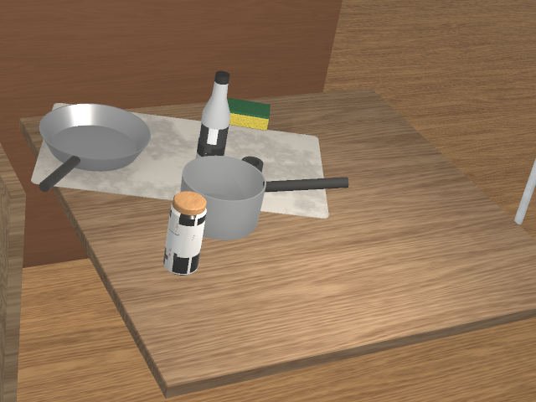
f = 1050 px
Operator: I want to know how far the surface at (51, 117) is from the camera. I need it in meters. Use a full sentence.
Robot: In this image, the depth of the surface at (51, 117) is roughly 2.32m.
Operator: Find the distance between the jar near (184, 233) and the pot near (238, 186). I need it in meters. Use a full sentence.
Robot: The segment joining the jar near (184, 233) and the pot near (238, 186) has a length of 0.31m.
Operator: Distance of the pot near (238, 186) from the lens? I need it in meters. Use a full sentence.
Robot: The scene depth at the pot near (238, 186) is 2.21m.
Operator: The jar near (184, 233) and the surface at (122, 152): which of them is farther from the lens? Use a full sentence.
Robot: Checking the jar near (184, 233) against the surface at (122, 152), the farther from the camera turns out to be the surface at (122, 152).
